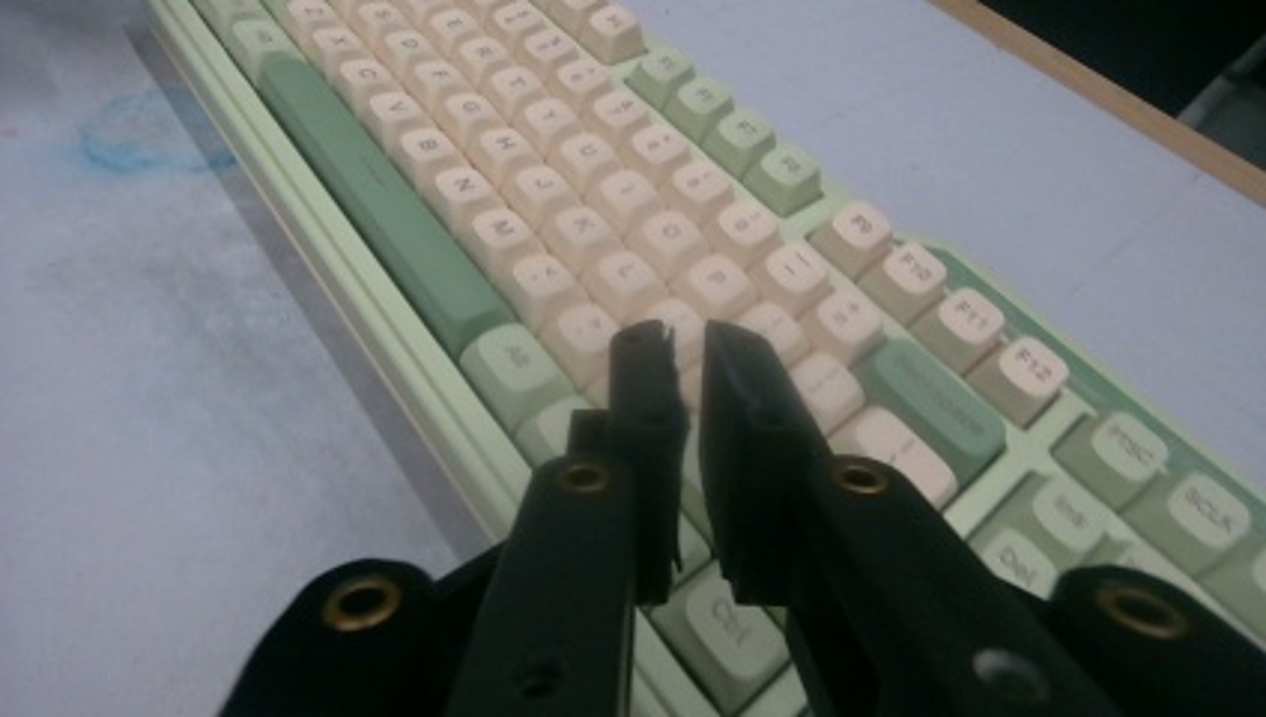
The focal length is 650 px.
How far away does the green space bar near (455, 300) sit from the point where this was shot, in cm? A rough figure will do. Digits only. 15
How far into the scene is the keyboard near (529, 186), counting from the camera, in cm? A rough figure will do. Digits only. 18
